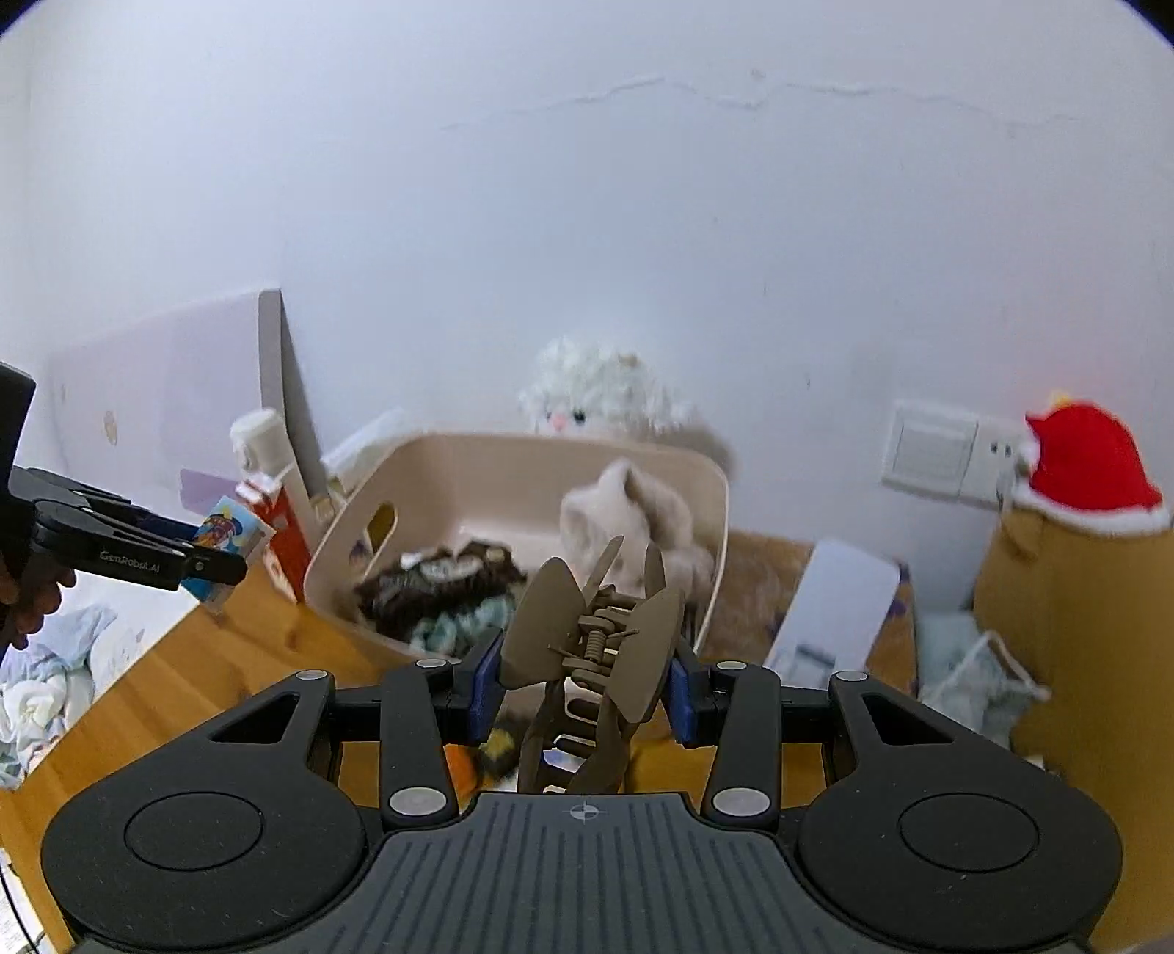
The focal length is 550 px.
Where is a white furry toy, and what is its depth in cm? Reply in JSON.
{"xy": [588, 389], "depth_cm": 44.7}
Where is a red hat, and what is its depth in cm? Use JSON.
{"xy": [1062, 488], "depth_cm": 30.9}
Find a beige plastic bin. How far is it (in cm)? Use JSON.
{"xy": [454, 488], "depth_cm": 51.5}
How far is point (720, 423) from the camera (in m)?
0.524
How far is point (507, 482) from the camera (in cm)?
49.1
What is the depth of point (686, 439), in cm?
54.7
